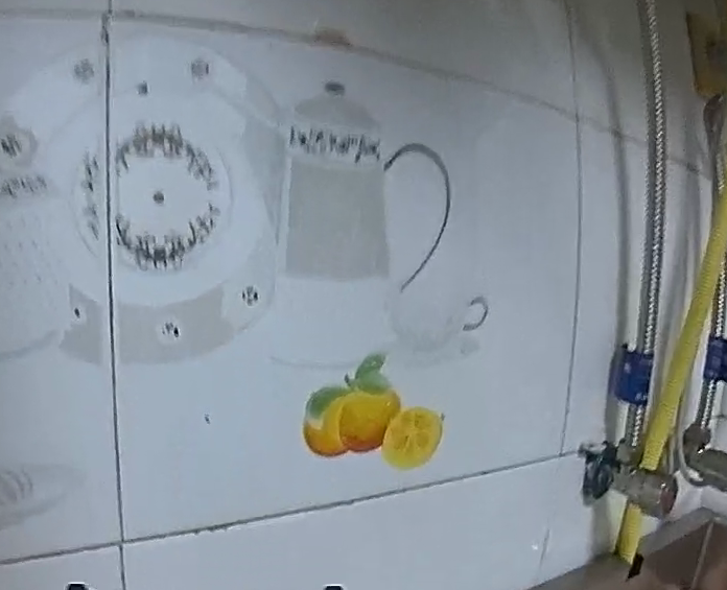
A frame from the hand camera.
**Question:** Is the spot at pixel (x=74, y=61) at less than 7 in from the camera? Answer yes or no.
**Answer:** No.

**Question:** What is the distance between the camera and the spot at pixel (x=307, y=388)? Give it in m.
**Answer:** 0.328

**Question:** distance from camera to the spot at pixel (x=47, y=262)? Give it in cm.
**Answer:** 24.8

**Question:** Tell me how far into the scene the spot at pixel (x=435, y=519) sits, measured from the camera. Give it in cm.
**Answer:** 39.2

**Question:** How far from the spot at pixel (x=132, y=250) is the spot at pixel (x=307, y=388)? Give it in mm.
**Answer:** 115

